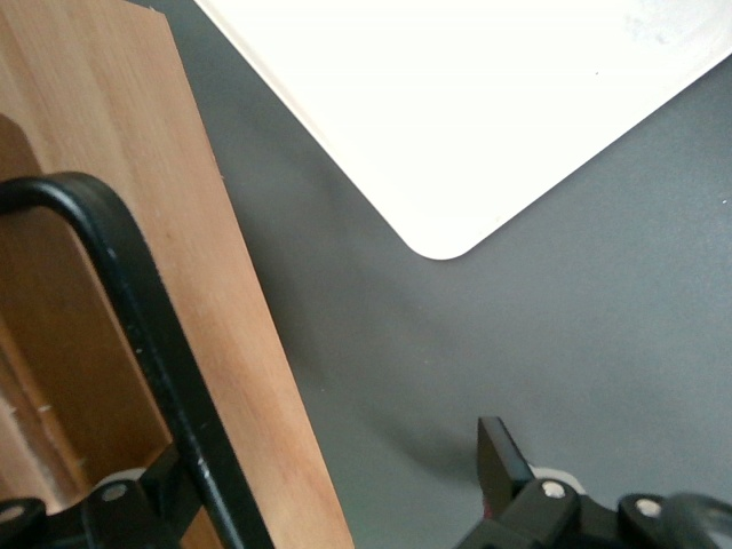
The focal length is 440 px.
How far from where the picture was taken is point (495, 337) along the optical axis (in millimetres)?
385

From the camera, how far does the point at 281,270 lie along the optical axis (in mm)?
416

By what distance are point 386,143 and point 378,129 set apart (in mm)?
12

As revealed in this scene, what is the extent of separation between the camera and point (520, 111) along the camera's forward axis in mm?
317

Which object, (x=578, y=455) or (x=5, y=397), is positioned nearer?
(x=5, y=397)

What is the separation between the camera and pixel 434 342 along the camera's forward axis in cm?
40.2

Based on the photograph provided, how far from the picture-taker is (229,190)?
0.401 metres

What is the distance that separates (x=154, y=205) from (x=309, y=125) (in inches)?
8.85

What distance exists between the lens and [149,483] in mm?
107

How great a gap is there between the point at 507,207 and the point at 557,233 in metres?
0.045

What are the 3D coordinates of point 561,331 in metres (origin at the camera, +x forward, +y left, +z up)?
(0.368, -0.159, -0.047)

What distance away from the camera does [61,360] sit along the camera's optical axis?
122 mm

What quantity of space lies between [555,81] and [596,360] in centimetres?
22.5

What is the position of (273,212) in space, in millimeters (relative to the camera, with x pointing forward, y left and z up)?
(397, 88, 57)

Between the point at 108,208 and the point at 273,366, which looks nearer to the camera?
the point at 108,208

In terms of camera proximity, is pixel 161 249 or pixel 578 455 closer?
pixel 161 249

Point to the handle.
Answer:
(127, 287)

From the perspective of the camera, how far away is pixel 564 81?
1.000 feet
